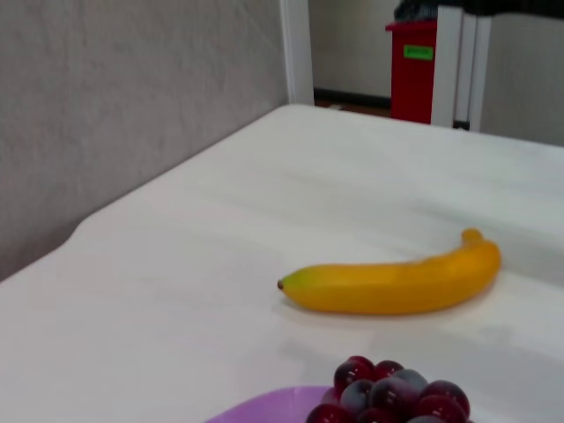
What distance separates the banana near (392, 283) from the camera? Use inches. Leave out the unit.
16
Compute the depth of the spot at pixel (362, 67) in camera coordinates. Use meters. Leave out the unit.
2.47
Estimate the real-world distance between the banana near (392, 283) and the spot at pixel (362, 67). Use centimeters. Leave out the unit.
220
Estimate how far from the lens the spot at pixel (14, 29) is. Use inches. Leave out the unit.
19
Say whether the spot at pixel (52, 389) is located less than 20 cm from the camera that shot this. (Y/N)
N
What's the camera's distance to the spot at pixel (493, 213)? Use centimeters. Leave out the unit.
53
